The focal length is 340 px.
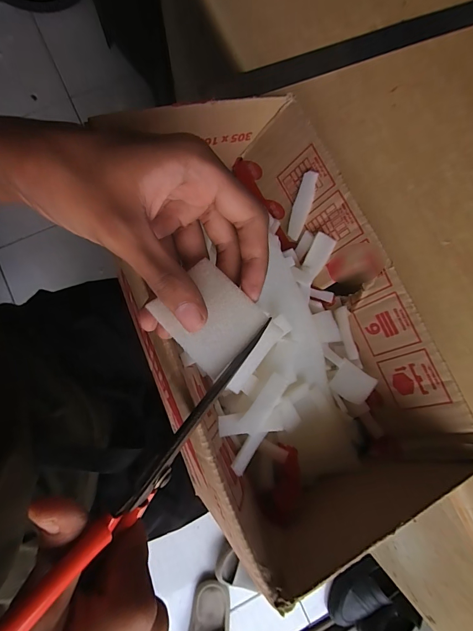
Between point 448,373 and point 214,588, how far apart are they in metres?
0.95

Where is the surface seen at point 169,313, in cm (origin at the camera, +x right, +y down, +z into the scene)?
(-3.5, -0.2, 18.0)

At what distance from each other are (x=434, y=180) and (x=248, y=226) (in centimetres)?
24.4

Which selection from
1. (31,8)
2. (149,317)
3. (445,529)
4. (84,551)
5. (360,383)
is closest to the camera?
(84,551)

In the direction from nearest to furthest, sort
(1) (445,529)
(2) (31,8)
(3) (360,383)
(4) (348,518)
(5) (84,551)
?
(5) (84,551)
(4) (348,518)
(3) (360,383)
(1) (445,529)
(2) (31,8)

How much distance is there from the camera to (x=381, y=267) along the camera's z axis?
256 millimetres

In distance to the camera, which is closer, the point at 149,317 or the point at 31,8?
the point at 149,317

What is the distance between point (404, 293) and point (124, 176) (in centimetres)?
20.4

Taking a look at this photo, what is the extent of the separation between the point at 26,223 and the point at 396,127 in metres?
1.02

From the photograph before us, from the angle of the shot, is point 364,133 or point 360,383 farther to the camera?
point 364,133

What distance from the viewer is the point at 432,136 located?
0.33m

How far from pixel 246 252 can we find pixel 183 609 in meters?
1.07

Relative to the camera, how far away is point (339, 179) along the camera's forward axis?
264mm

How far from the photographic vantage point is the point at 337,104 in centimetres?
33.2

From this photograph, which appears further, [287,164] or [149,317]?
[287,164]

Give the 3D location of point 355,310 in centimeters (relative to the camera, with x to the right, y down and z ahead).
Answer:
(9.6, -0.5, 28.1)

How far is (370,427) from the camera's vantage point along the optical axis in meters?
0.29

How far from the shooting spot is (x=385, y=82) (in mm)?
335

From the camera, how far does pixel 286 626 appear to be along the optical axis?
0.93 metres

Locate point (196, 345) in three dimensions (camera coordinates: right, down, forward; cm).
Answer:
(-2.1, 1.5, 18.0)

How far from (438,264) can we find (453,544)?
323 millimetres

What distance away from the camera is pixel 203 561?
0.93 m

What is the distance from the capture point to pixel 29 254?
1.05m
